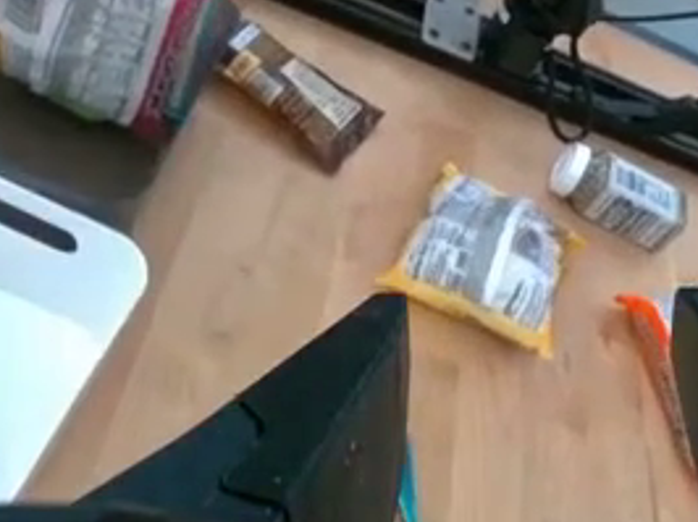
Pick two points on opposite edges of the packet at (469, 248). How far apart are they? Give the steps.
Physical span ≈ 9.9 cm
Edge pixels: (418, 227), (556, 286)
Span in pixels = √((556 - 418)² + (286 - 227)²) = 150 px
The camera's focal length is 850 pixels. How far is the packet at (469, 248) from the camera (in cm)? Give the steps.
Distance = focal length · physical span / span in pixels = 850 · 9.9 / 150 = 56.1 cm
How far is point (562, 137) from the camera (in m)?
0.741
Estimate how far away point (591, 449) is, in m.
0.544
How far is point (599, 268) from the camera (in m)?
0.660
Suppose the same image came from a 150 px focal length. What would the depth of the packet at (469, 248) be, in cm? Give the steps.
Distance = focal length · physical span / span in pixels = 150 · 9.9 / 150 = 9.9 cm
